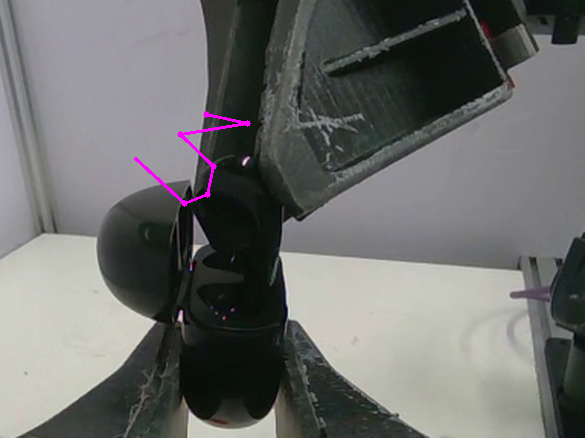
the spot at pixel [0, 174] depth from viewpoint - 86.3 centimetres
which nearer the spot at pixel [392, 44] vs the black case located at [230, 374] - the black case located at [230, 374]
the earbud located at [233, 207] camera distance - 11.1 centimetres
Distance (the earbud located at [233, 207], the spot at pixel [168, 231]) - 1.3 centimetres
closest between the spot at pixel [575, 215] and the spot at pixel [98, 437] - the spot at pixel [98, 437]
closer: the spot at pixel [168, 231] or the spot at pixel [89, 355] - the spot at pixel [168, 231]
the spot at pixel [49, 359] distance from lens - 58.0 centimetres
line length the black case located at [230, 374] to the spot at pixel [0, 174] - 87.0 centimetres
